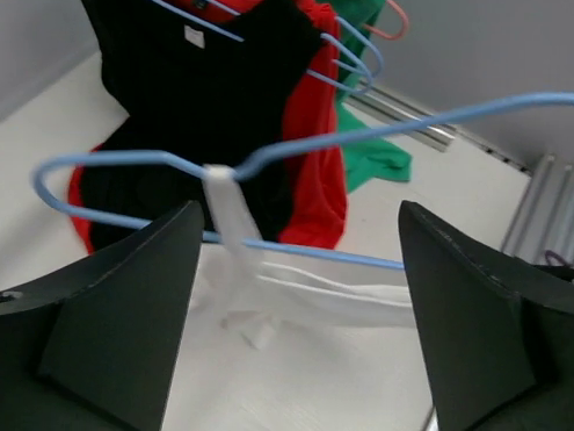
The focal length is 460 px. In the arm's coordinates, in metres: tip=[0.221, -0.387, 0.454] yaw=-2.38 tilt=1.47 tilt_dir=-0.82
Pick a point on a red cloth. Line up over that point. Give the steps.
Red cloth: pixel (315, 172)
Spot straight below the gripper: (269, 388)
Offset right in the picture ≈ 0.040 m
Offset up in the picture ≈ 0.193 m
Picture right, in the arm's axes = (cos(yaw), sin(yaw)) = (cos(-2.38), sin(-2.38)) = (-0.724, -0.690)
Picture up, in the arm's axes = (-sin(yaw), cos(yaw)) = (0.690, -0.724)
Move = offset right * picture right + offset up * picture up = 0.040 * (-0.724, -0.690) + 0.193 * (0.690, -0.724) = (0.104, -0.167) m
New position = tip + move = (0.221, -0.387) + (0.104, -0.167) = (0.325, -0.554) m
Length of the move = sqrt(0.104^2 + (-0.167)^2) = 0.197 m
Lined up before the move (within 0.02 m)? 0.197 >= 0.02, so no
